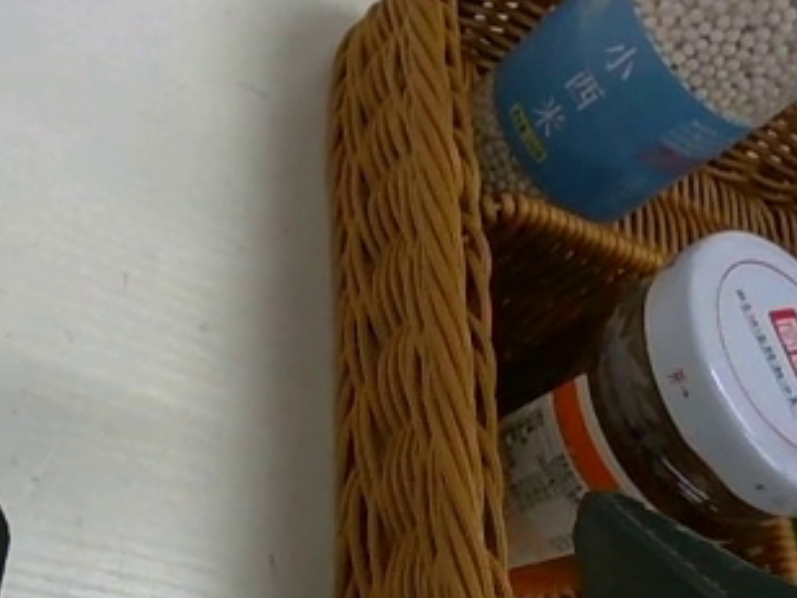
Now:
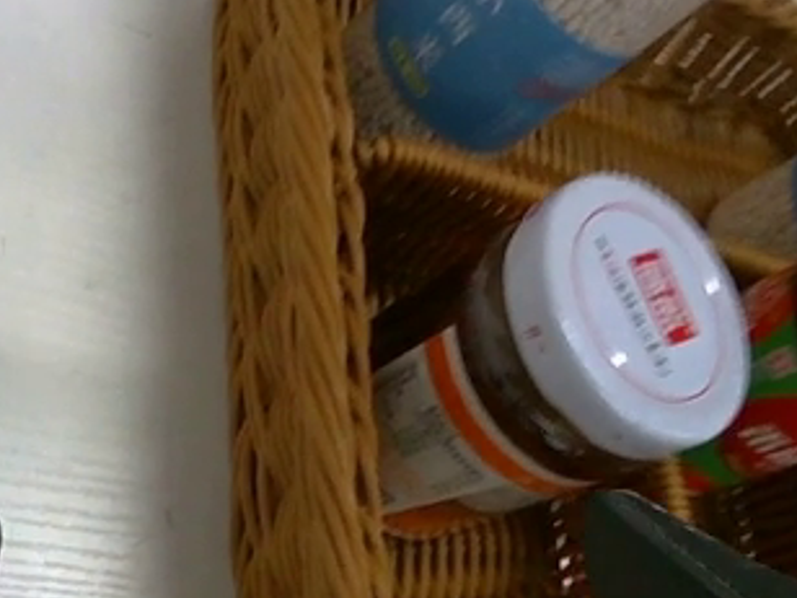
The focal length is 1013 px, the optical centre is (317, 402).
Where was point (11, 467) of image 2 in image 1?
[125, 499]
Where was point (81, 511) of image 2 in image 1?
[187, 550]
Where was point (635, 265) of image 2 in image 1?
[774, 319]
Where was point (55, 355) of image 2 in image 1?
[169, 391]
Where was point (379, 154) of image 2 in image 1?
[504, 209]
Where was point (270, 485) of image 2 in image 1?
[381, 532]
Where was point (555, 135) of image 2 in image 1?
[649, 220]
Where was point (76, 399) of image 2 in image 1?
[187, 436]
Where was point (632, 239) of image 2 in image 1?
[770, 295]
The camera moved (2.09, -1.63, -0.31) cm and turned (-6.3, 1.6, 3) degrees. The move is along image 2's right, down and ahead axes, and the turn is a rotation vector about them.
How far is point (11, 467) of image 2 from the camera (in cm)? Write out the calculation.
In image 1: (125, 499)
Lens distortion: small
Corrected for the turn = (125, 499) rotated by (6.3, -1.6, -3) degrees = (99, 398)
Shift in x = 99 - 11 = 88 px
Pixels from centre = 99 - 317 = -218 px
Depth = (focal length * move right - pixels from centre * move ahead) / shift = (1013 * 2.09 - (-218) * (-0.31)) / 88 = (2117.17 - 67.58) / 88 = 2049.59 / 88 = 23.3 cm
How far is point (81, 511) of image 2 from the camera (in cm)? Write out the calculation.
In image 1: (187, 550)
Lens distortion: small
Corrected for the turn = (187, 550) rotated by (6.3, -1.6, -3) degrees = (165, 445)
Shift in x = 165 - 81 = 84 px
Pixels from centre = 165 - 317 = -152 px
Depth = (focal length * move right - pixels from centre * move ahead) / shift = (1013 * 2.09 - (-152) * (-0.31)) / 84 = (2117.17 - 47.12) / 84 = 2070.05 / 84 = 24.6 cm
